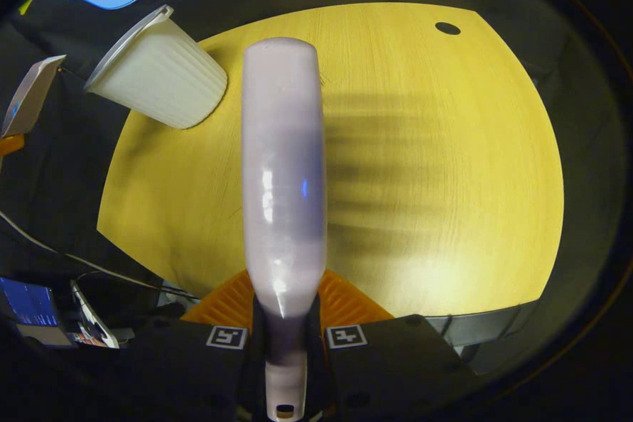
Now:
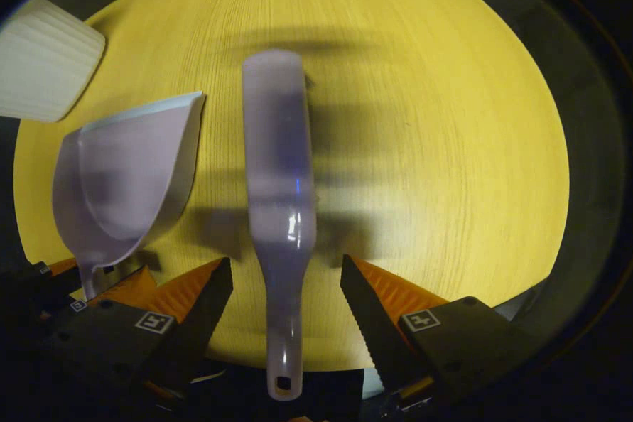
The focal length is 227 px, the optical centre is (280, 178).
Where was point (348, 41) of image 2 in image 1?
[400, 115]
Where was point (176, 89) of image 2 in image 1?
hidden
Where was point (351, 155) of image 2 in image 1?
[391, 183]
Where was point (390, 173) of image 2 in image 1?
[411, 195]
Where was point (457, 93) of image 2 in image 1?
[463, 149]
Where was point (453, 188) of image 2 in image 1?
[449, 207]
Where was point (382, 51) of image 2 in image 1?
[419, 122]
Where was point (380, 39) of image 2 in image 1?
[419, 113]
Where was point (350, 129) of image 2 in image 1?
[393, 169]
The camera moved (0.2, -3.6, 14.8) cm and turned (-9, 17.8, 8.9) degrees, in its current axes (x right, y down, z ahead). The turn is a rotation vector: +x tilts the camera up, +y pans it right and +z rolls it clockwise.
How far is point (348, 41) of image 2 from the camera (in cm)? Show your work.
In image 1: (400, 115)
Lens distortion: too large to triangulate
Depth ≈ 16.0 cm
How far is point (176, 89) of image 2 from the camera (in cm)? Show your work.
In image 1: hidden, so can't triangulate
Depth ≈ 18.3 cm
